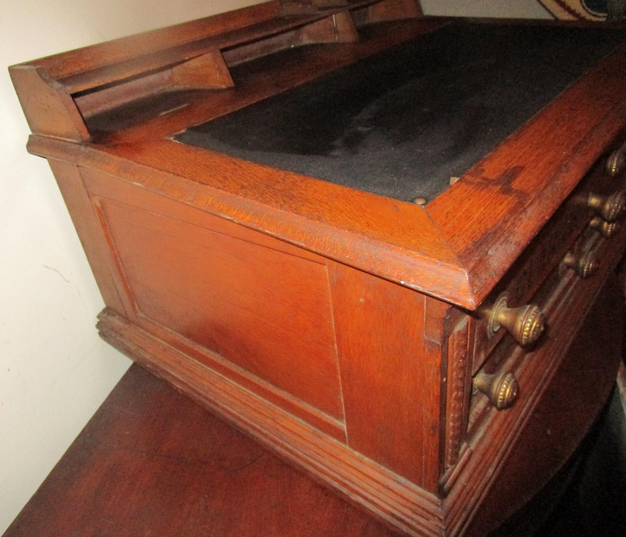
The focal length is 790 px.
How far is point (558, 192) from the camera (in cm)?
50.9
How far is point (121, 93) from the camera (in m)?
0.737
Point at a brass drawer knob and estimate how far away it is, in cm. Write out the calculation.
Position in the image: (516, 321)
Edge pixels: (483, 310), (543, 329)
Apparent size = sqrt((543 - 483)^2 + (329 - 310)^2) = 63 px
Physical size: about 4.2 cm
Distance from the camera = focal length * physical size / apparent size = 790 * 4.2 / 63 = 52.7 cm
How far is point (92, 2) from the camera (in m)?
0.702
